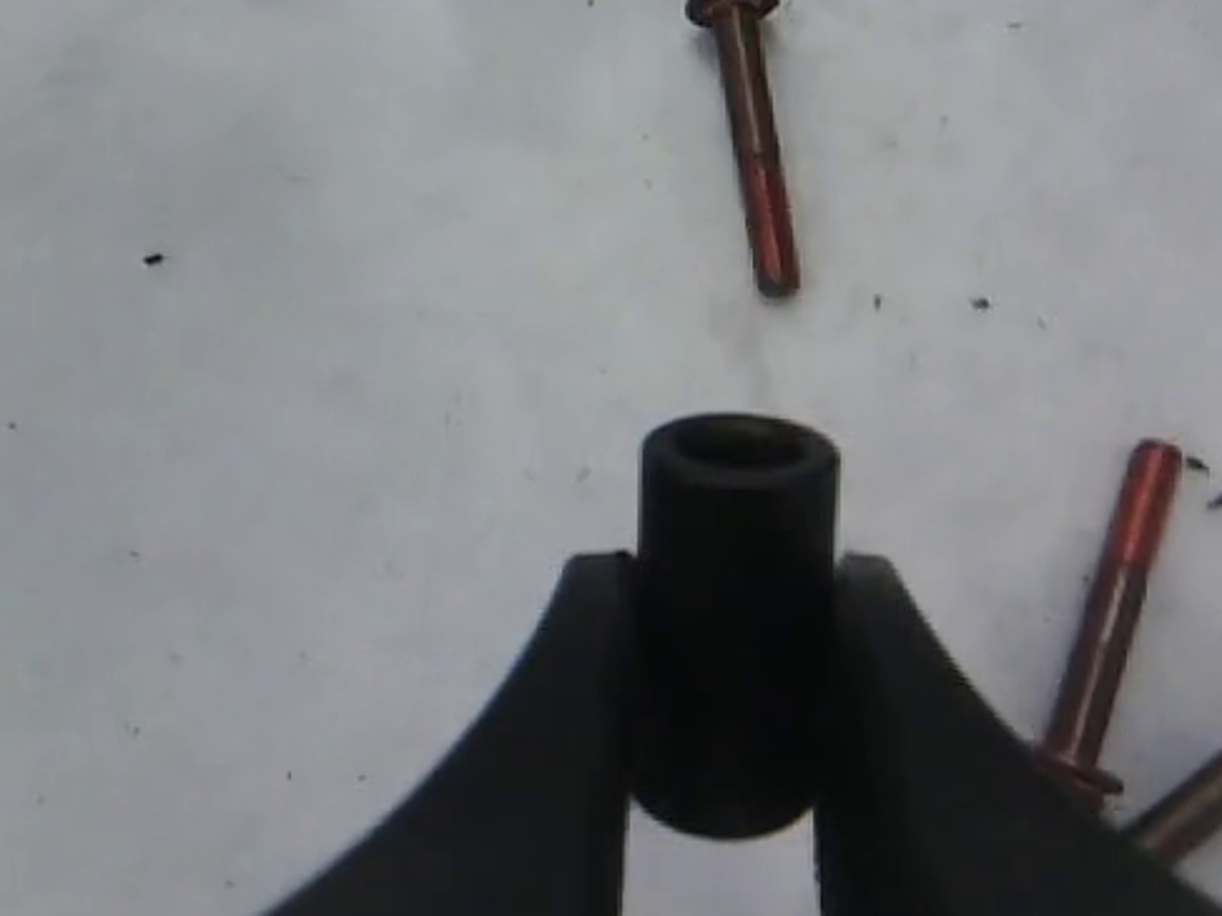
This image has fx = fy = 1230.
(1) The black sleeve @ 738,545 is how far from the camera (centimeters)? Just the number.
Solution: 10.6
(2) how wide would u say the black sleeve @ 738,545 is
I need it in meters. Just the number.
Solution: 0.018
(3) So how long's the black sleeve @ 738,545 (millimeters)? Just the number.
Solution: 38
